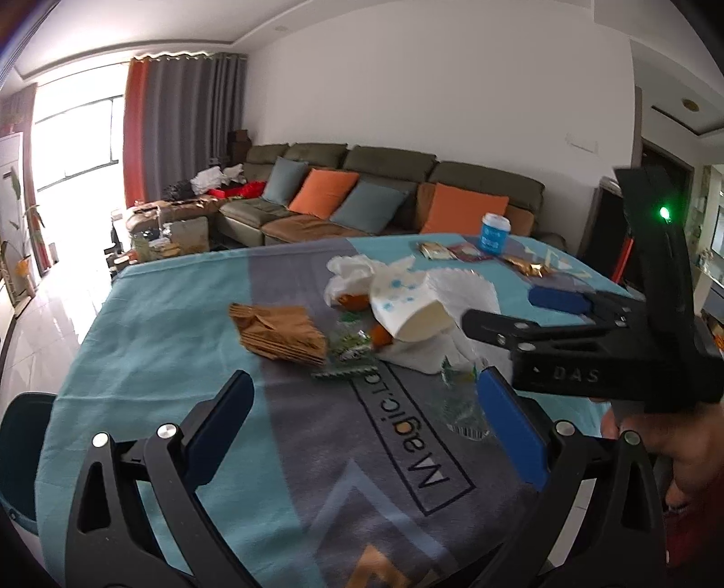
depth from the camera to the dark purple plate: dark purple plate not visible
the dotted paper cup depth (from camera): 22.0 centimeters
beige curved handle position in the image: not in view
